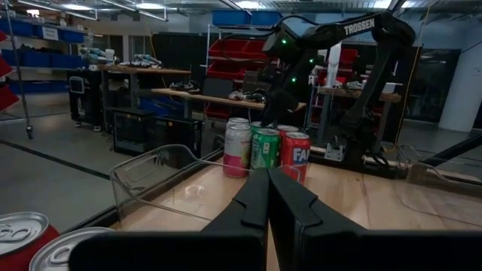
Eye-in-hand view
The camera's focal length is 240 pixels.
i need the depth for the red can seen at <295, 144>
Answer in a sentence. The red can seen at <295, 144> sits about 52.9 cm away.
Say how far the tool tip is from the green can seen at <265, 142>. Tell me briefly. Around 43.5 cm, I'd say.
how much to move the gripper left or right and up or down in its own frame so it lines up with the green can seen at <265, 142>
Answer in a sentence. In the end effector's frame, pointing the fingers straight at the green can seen at <265, 142> calls for a shift of 3.9 cm to the right and 14.0 cm down.
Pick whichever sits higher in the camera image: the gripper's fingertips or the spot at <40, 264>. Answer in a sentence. In the camera image, the gripper's fingertips appear higher than the spot at <40, 264>.
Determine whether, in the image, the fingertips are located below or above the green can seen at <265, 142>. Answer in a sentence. The fingertips appear below the green can seen at <265, 142> in the image.
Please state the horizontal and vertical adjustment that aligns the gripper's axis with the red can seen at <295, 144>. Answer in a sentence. To center the red can seen at <295, 144> on the tool axis, the gripper moves 10.3 cm to the right and 13.8 cm down.
